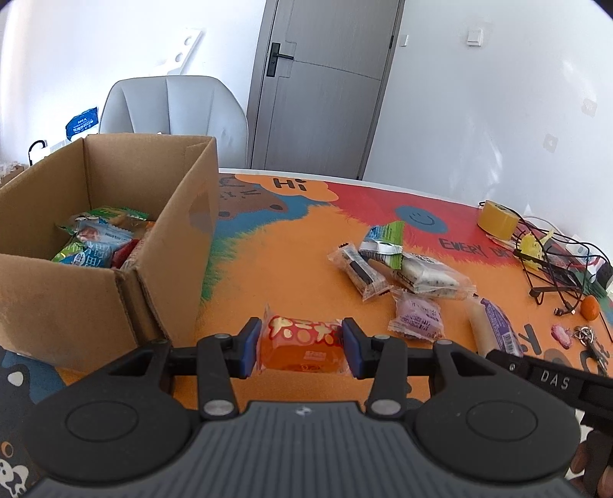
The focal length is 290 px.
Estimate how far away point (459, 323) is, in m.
0.243
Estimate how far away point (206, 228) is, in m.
0.211
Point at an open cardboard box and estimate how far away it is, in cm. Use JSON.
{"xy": [161, 245], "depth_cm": 11.5}
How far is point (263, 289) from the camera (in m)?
0.241
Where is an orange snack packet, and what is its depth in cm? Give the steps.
Position in the image: (301, 346)
Endpoints: (301, 372), (303, 320)
Apparent size = sqrt((303 - 301)**2 + (372 - 320)**2) = 52 px
Real size ~ 2.5 cm
Distance from the camera = focal length * real size / apparent size = 290 * 2.5 / 52 = 13.9 cm
